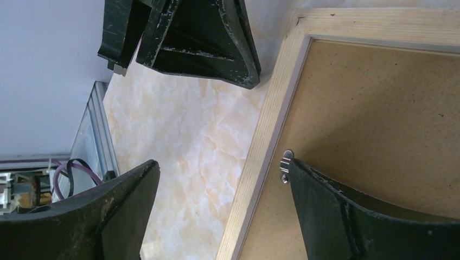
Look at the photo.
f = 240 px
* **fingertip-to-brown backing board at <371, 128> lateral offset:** 77 millimetres right
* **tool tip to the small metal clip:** 43 millimetres
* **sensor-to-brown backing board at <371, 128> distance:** 121 millimetres
